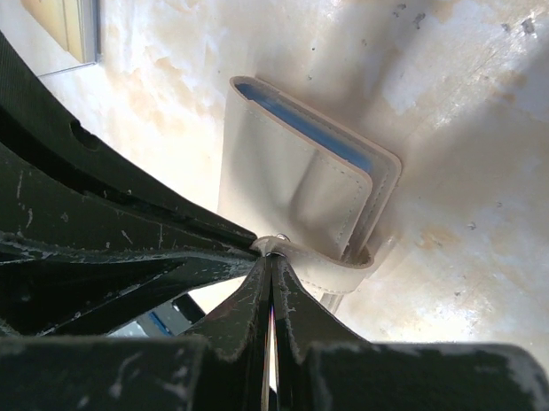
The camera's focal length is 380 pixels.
1. How much distance separates the camera from the point at x=287, y=165?
(A) 6.6 centimetres (B) 14.0 centimetres (C) 29.6 centimetres (D) 3.1 centimetres
B
2. Is the point at x=92, y=93 at a shallower depth than the point at x=434, y=13?
(A) No (B) Yes
A
3. What's the camera's distance to the point at x=142, y=216?
(A) 10.8 centimetres (B) 15.9 centimetres (C) 5.1 centimetres (D) 7.4 centimetres
A
4. What's the range from the camera to the point at x=77, y=317?
(A) 11.4 centimetres (B) 2.5 centimetres (C) 1.2 centimetres (D) 5.3 centimetres
A
5. What's the spatial distance between the point at x=6, y=215 and the point at x=92, y=93?
(A) 49.9 centimetres (B) 105.1 centimetres (C) 11.2 centimetres (D) 23.7 centimetres
D
6. Which object has the greater depth, the point at x=427, y=241 or the point at x=6, y=215?
(A) the point at x=6, y=215 (B) the point at x=427, y=241
B
